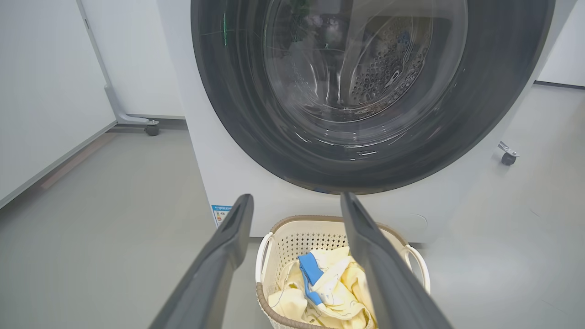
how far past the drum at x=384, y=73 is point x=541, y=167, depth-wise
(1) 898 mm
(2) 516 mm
(2)

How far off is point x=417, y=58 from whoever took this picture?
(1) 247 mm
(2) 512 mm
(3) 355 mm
(3)

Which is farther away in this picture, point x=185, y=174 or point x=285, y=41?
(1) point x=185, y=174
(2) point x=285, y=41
(1)

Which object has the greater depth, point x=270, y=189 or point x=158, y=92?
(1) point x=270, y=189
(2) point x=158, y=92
(2)

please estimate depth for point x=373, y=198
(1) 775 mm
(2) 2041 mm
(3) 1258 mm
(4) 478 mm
(4)

